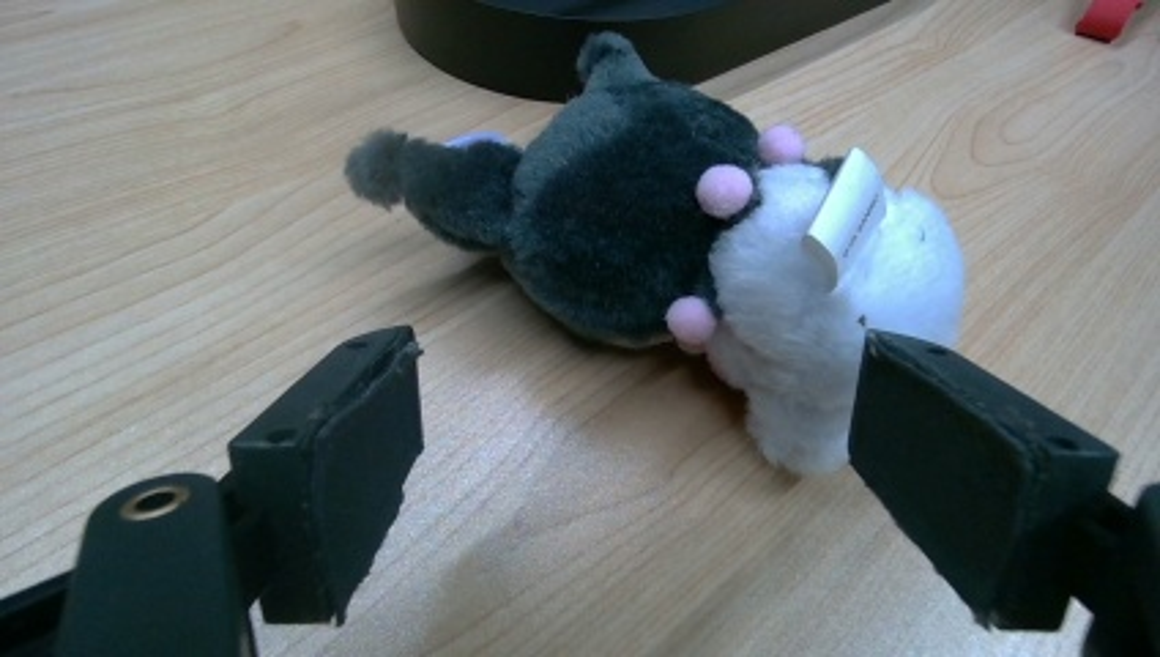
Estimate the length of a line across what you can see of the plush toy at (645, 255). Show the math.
Physical size ~ 6.1 cm
Opposite edges: (593, 338), (737, 112)
Apparent size = sqrt((737 - 593)**2 + (338 - 112)**2) = 268 px
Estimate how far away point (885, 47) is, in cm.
25.9
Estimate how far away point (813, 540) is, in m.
0.123
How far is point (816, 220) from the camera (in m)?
0.091
